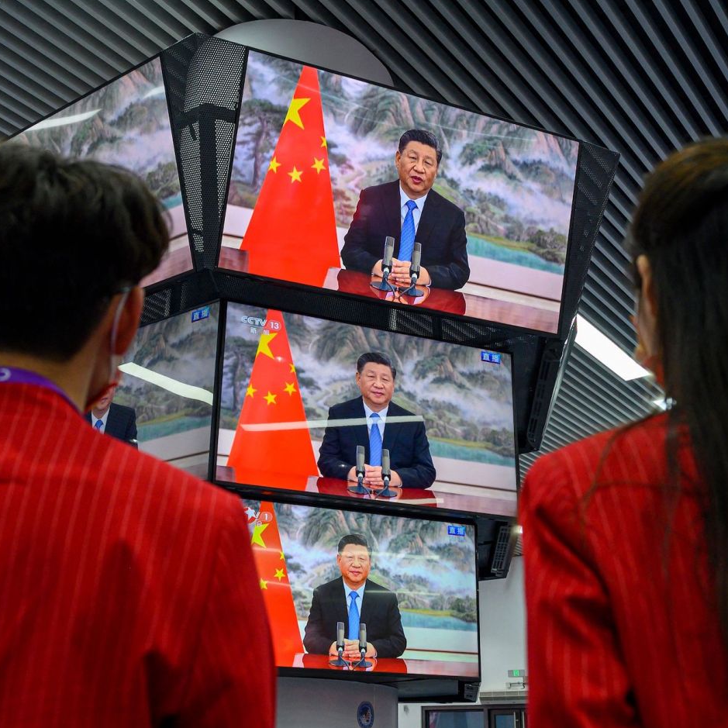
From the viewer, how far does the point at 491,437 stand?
199 inches

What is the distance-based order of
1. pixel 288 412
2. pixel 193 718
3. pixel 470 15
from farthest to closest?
pixel 470 15 → pixel 288 412 → pixel 193 718

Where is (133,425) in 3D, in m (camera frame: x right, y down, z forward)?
(-1.09, 0.29, 4.66)

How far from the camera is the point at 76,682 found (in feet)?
3.30

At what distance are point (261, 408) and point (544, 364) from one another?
175 centimetres

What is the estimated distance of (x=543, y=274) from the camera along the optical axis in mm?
5189

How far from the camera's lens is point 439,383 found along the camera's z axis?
498 centimetres

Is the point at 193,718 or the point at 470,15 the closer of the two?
the point at 193,718

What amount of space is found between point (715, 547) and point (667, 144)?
23.6ft

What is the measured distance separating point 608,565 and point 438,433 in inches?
152

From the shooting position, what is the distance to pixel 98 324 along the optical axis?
1201 mm

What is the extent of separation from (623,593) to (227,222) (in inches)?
143

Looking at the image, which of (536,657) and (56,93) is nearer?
(536,657)

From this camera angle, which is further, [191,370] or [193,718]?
[191,370]

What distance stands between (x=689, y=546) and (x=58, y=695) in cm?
67

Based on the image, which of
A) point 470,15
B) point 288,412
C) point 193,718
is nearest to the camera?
point 193,718

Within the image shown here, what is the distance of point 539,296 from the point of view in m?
5.17

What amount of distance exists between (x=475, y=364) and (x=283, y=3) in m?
2.72

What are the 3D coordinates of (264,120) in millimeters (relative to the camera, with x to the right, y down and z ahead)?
(-464, -1137, 4603)

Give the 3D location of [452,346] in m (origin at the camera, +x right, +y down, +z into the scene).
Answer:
(0.45, -0.09, 5.09)

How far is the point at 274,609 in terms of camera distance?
14.2ft

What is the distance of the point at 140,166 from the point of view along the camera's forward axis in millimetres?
4648

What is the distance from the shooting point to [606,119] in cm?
734
